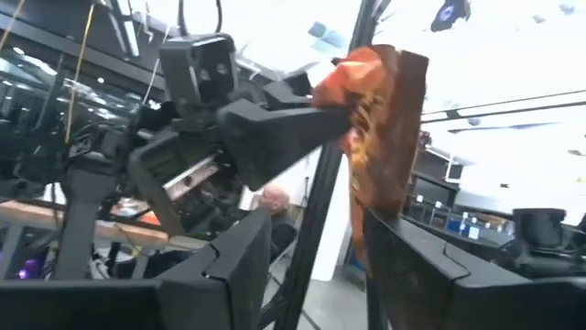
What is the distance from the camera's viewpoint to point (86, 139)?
0.457 metres

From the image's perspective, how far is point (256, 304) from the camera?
0.271 ft

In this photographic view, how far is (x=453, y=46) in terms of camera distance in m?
2.962

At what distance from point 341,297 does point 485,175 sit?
267.3 centimetres

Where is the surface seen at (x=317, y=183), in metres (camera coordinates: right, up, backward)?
(0.043, -0.031, -0.576)

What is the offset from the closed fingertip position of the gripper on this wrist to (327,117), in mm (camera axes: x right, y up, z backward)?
(10, 49, -70)

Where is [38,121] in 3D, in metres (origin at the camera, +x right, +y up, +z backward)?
(-3.199, 0.579, -3.662)

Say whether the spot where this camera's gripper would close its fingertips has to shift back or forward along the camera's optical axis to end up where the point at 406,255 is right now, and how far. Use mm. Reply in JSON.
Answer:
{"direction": "back", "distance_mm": 34}

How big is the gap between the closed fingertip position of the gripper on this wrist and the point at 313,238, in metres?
0.477

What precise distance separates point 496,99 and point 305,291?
399.6cm

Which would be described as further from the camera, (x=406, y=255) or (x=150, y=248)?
(x=150, y=248)

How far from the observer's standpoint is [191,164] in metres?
0.185

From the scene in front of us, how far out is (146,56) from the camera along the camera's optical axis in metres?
4.046

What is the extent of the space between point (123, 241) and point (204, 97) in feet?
5.386

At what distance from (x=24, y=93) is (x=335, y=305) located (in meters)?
4.520

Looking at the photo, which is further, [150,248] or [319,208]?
[150,248]

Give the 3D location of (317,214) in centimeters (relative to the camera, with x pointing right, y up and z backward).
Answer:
(4.3, -9.0, -57.0)

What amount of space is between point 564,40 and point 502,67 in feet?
1.895

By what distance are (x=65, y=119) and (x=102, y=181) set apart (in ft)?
14.014

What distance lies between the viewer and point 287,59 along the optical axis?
3.800 meters

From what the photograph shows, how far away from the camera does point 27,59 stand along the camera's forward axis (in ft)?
11.629

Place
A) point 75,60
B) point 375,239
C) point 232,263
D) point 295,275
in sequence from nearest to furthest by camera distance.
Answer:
point 232,263 < point 375,239 < point 295,275 < point 75,60

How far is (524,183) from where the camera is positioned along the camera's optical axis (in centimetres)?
397.3

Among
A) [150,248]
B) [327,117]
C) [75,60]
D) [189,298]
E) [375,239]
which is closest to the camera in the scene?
[189,298]

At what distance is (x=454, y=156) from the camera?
4.395m

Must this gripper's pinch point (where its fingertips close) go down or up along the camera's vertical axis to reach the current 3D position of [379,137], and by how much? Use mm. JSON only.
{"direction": "up", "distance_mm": 29}

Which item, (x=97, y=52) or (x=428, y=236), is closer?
(x=428, y=236)
